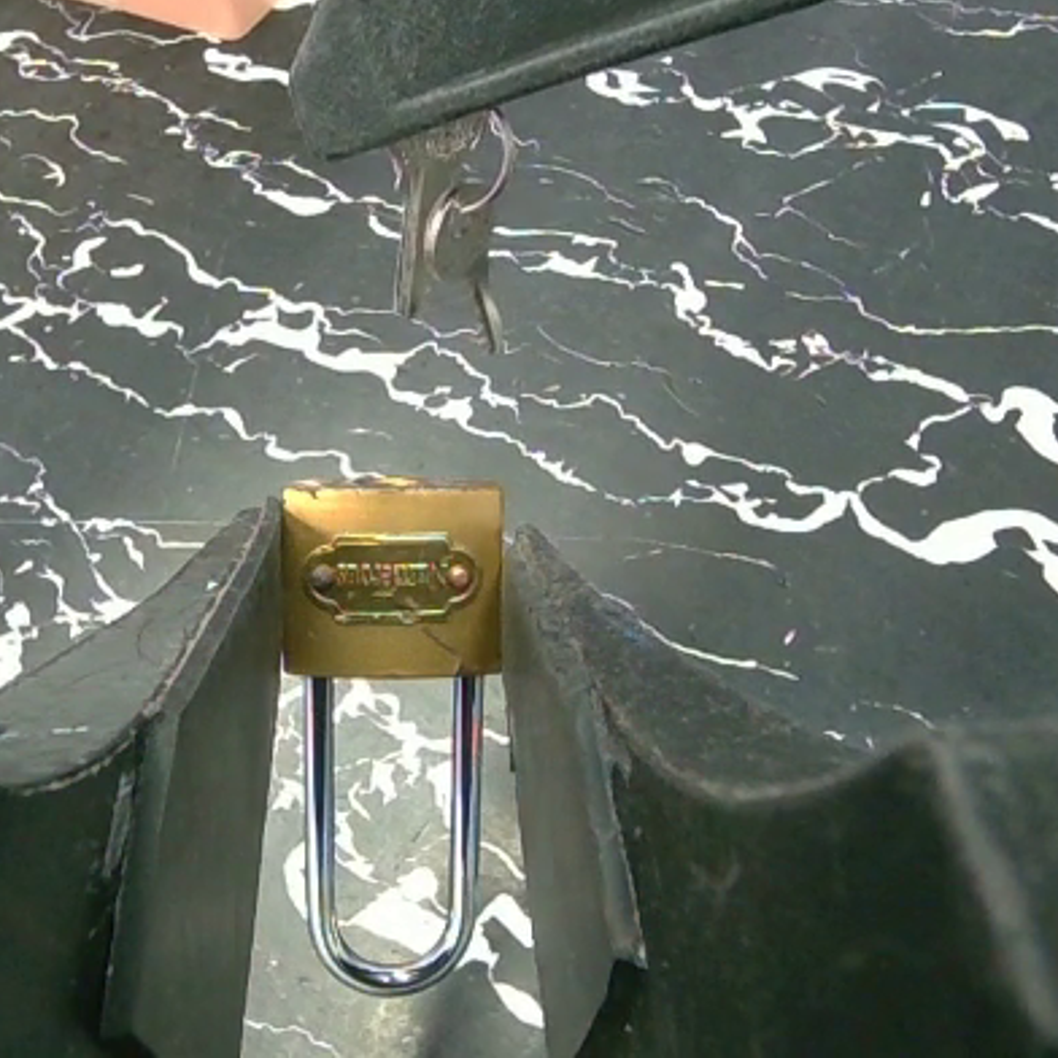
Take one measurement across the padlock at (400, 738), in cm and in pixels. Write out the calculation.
Physical size ≈ 2.5 cm
Endpoints: (307, 736), (482, 740)
Apparent size = √((482 - 307)² + (740 - 736)²) = 175 px
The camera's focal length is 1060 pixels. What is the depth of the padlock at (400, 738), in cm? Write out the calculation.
Depth = focal length × physical size / apparent size = 1060 × 2.5 / 175 = 15.1 cm
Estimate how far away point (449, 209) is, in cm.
14.3
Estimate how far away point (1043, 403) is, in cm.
28.8
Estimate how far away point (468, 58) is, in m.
0.130
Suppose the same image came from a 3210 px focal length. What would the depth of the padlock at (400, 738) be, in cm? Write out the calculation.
Depth = focal length × physical size / apparent size = 3210 × 2.5 / 175 = 45.9 cm
